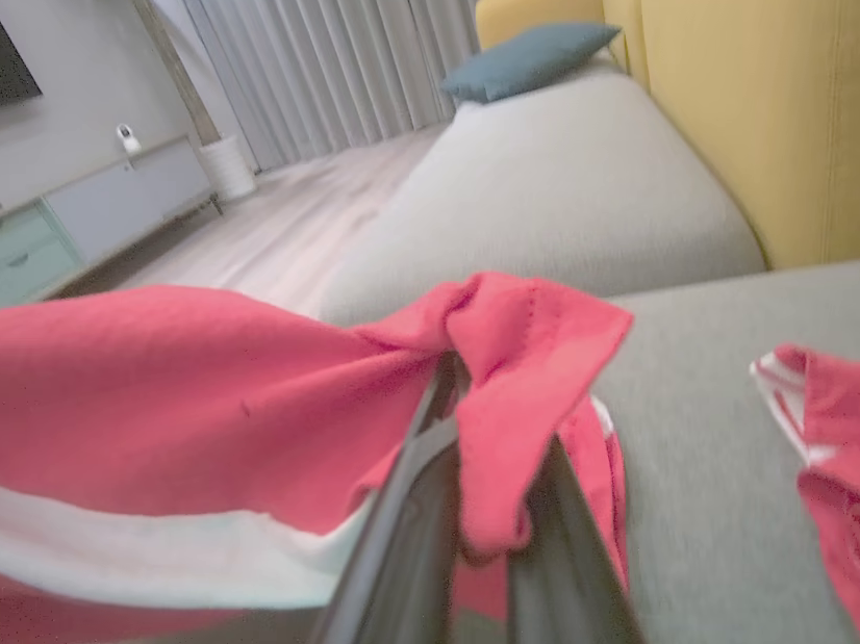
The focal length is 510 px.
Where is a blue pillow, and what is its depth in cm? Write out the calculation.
Pixel: (514, 68)
Opposite edges: (454, 96), (605, 25)
Span in the image = √((605 − 454)² + (96 − 25)²) = 167 px
Physical span ≈ 51.6 cm
Distance = focal length × physical span / span in the image = 510 × 51.6 / 167 = 157.6 cm
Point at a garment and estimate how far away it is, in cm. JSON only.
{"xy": [103, 458], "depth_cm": 11.8}
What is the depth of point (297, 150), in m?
3.93
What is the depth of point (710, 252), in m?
0.56
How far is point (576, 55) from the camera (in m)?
1.54
